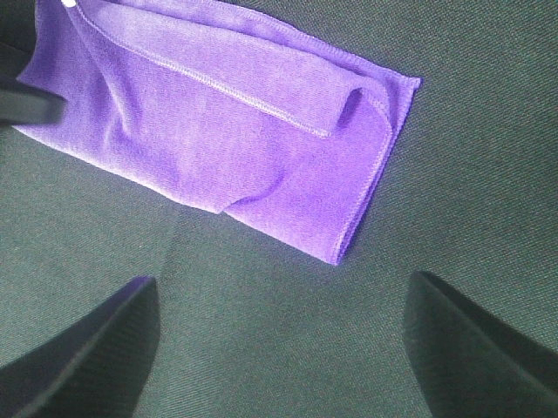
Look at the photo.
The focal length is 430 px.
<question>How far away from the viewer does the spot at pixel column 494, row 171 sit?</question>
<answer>269 mm.</answer>
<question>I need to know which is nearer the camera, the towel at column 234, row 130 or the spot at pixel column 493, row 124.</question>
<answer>Looks like the spot at pixel column 493, row 124.</answer>
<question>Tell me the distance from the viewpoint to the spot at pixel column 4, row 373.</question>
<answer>76 mm or so.</answer>
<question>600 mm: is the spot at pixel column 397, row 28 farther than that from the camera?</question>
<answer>No</answer>
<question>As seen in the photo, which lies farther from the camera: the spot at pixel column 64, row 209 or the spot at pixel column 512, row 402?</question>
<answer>Looks like the spot at pixel column 64, row 209.</answer>
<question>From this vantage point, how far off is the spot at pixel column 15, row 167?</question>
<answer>374 mm, roughly.</answer>
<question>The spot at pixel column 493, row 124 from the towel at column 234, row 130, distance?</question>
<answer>Roughly 167 mm.</answer>
